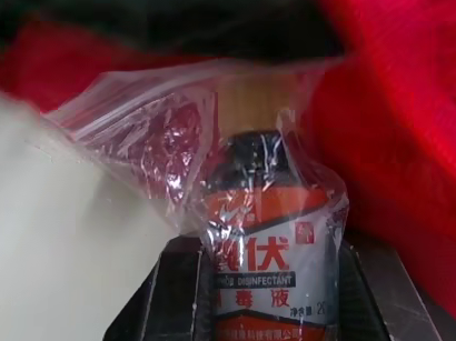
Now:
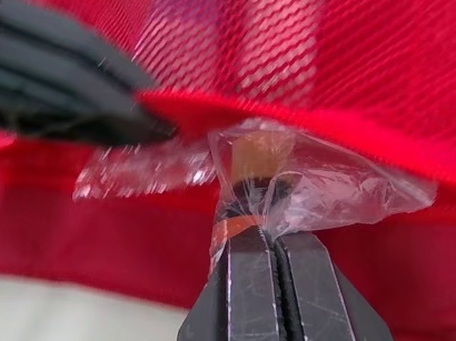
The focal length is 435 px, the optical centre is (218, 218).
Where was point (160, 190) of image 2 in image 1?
moved
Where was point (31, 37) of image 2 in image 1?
out of view
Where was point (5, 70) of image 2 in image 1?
out of view
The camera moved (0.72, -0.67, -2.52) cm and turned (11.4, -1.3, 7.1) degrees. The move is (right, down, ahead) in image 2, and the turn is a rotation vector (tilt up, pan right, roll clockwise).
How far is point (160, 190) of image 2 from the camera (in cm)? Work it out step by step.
Same point in image 1: it moved, so can't triangulate
Depth: about 13.3 cm
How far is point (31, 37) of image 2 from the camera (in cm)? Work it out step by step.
Same point in image 1: out of view, so can't triangulate
Depth: about 11.3 cm
